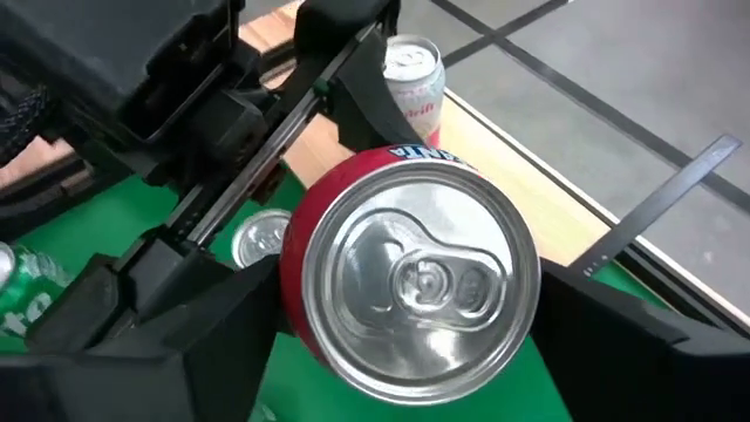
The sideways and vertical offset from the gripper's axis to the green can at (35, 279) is 0.279 metres left and 0.102 metres down.
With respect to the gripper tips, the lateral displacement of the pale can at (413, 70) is 0.020 metres right.
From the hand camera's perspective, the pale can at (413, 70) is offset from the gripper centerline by 0.052 metres up.
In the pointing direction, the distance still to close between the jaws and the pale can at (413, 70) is 0.221 metres.
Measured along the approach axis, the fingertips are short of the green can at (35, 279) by 0.163 metres.
